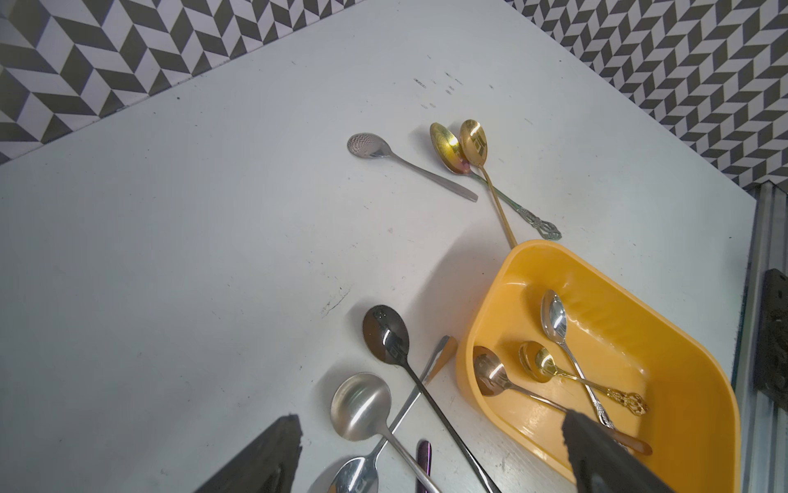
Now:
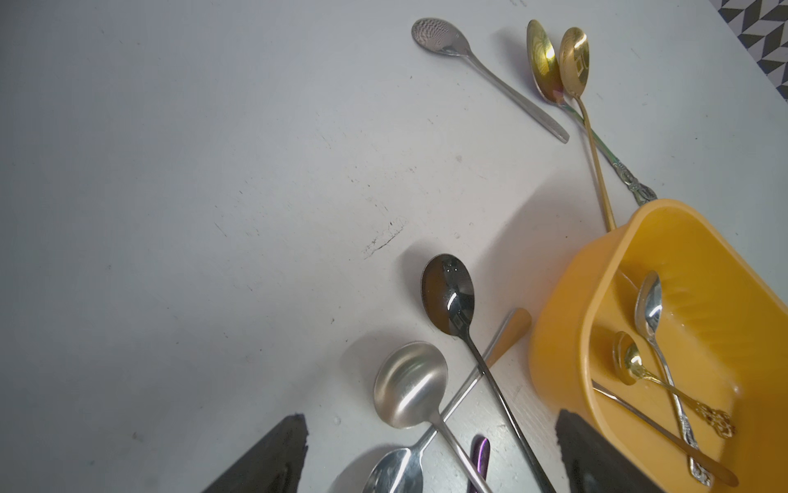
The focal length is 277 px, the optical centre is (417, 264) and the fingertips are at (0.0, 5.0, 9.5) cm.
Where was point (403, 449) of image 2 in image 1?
[360, 458]
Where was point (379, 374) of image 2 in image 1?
[333, 401]
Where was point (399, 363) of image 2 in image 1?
[348, 390]
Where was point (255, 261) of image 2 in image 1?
[240, 332]
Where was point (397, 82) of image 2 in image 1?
[338, 184]
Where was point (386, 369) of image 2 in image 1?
[337, 396]
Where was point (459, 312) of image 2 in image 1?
[394, 345]
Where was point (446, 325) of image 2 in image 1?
[384, 357]
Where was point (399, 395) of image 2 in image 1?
[349, 415]
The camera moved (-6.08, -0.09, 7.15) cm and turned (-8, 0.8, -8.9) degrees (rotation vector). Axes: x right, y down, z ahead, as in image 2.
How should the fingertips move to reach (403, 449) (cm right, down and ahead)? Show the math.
Same point in image 1: (360, 458)
Lens distortion: small
Corrected for the turn = (360, 458) rotated by (8, -0.8, 8.9) degrees = (336, 396)
Disparity in x = 336 - 403 = -67 px
Pixels from centre = 336 - 417 = -81 px
Depth = (focal length * move right - pixels from centre * move ahead) / disparity = (277 * (-6.08) - (-81) * 7.15) / (-67) = (-1684.16 - (-579.15)) / (-67) = -1105.01 / (-67) = 16.5 cm
Right of the camera: about -1.0 cm
Down from the camera: about 10.3 cm
Offset = (right, down, depth) - fingertips = (-1.0, 10.3, 16.5) - (0.0, 5.0, 9.5) = (-1.0, 5.3, 7.0) cm
Between the fingers? no
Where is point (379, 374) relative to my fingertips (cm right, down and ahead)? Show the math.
Same point in image 1: (333, 401)
Lens distortion: small
Corrected for the turn = (333, 401) rotated by (8, -0.8, 8.9) degrees = (317, 342)
Disparity in x = 317 - 379 = -62 px
Pixels from centre = 317 - 417 = -100 px
Depth = (focal length * move right - pixels from centre * move ahead) / disparity = (277 * (-6.08) - (-100) * 7.15) / (-62) = (-1684.16 - (-715)) / (-62) = -969.16 / (-62) = 15.6 cm
Right of the camera: about -2.2 cm
Down from the camera: about 5.8 cm
Offset = (right, down, depth) - fingertips = (-2.2, 5.8, 15.6) - (0.0, 5.0, 9.5) = (-2.2, 0.8, 6.1) cm
Between the fingers? no
